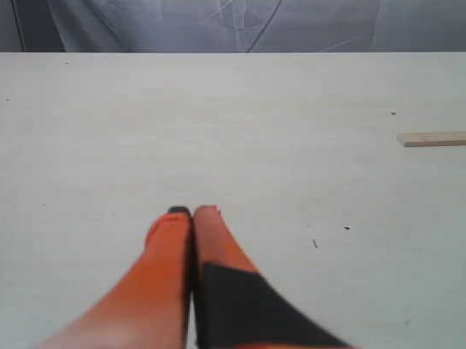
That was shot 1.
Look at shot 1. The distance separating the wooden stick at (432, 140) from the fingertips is 17 inches.
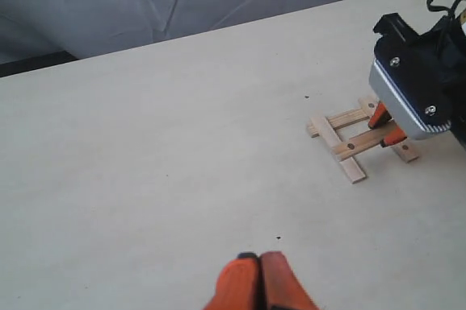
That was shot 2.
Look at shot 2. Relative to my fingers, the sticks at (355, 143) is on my right.
